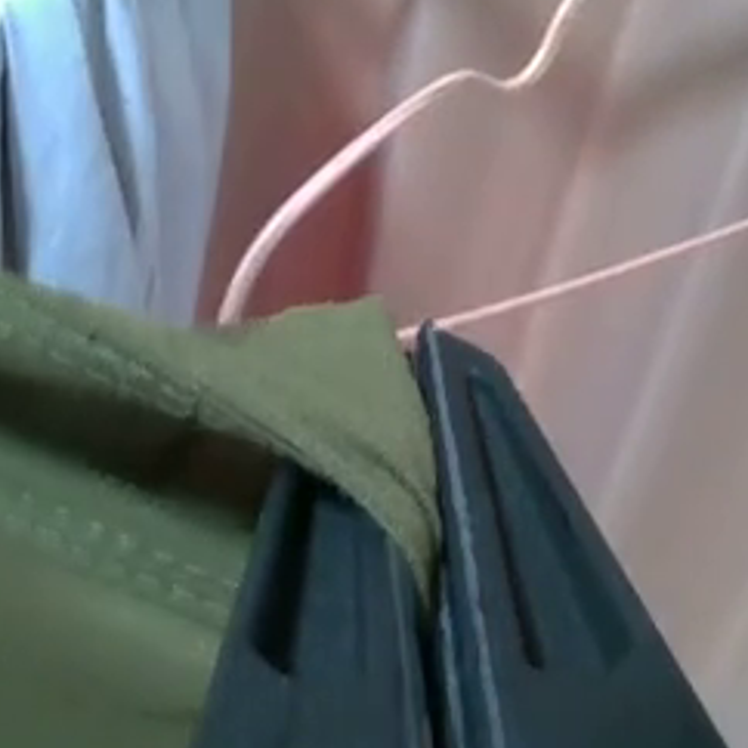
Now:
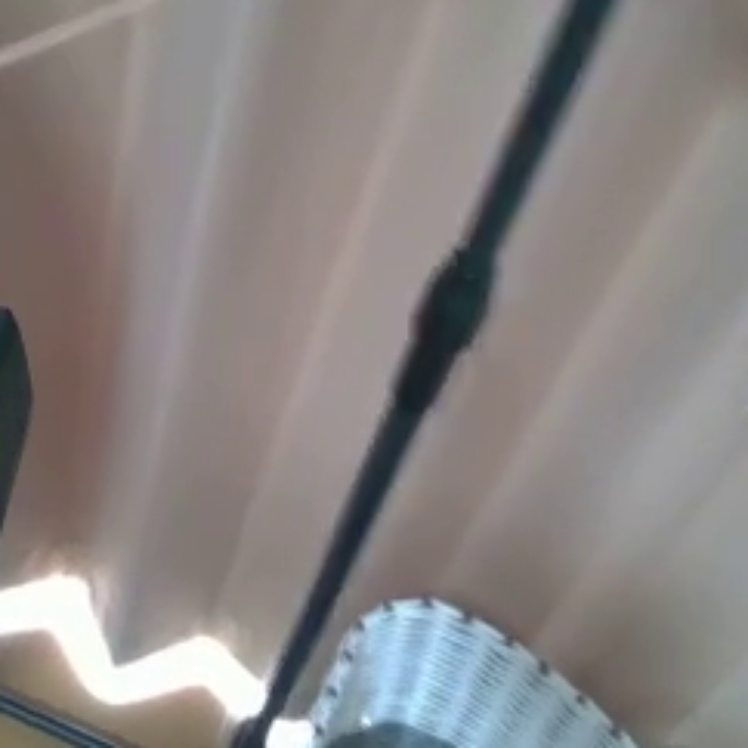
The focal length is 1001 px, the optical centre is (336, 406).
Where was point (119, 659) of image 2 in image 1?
out of view
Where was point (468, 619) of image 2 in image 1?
out of view
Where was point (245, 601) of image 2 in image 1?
out of view
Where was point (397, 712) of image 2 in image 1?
out of view
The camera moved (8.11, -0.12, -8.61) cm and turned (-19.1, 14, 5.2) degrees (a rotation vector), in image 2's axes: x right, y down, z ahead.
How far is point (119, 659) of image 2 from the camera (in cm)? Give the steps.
Match in image 1: out of view, so can't triangulate
Depth ≈ 113.3 cm
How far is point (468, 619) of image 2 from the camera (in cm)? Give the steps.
Match in image 1: out of view, so can't triangulate
Depth ≈ 82.0 cm
